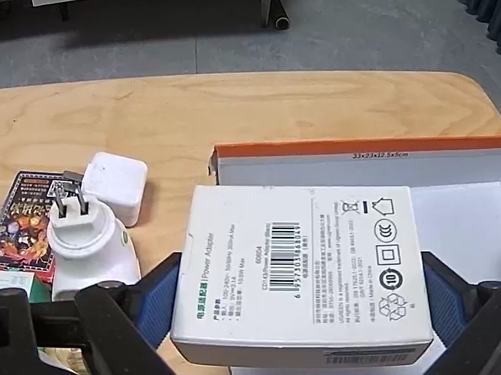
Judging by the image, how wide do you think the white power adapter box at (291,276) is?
Looks like 0.073 meters.

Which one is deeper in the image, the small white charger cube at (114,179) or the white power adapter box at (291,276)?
The small white charger cube.

